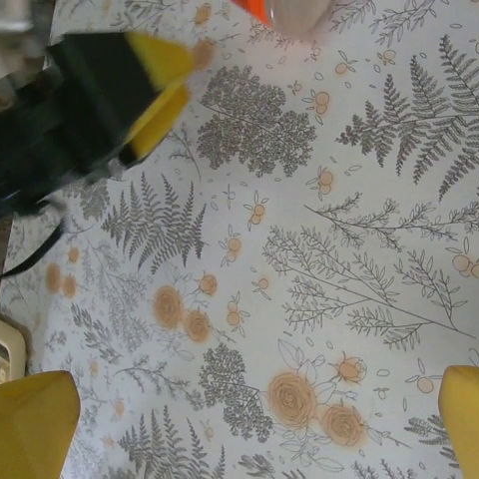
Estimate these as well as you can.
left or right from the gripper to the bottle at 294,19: Right
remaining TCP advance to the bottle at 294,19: 25.0 cm
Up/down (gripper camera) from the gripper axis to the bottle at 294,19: Up
